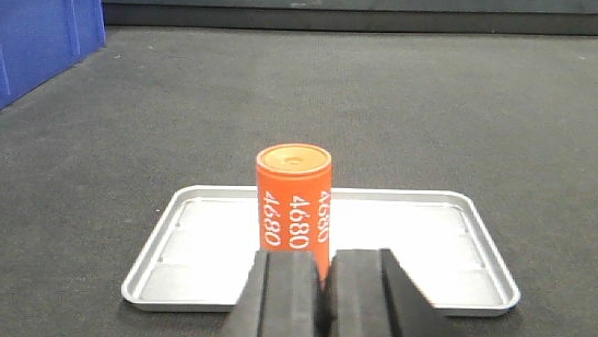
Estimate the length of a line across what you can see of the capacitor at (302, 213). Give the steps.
Physical span ≈ 3.9 cm
Opposite edges: (259, 213), (330, 213)
Apparent span = 330 - 259 = 71 px
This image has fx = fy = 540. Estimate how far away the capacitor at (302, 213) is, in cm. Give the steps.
Distance = focal length · physical span / apparent span = 540 · 3.9 / 71 = 29.7 cm
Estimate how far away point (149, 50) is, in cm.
86.8
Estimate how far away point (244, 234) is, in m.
0.389
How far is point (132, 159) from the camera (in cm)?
50.6
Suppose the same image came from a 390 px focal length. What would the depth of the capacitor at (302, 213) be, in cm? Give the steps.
Distance = focal length · physical span / apparent span = 390 · 3.9 / 71 = 21.4 cm
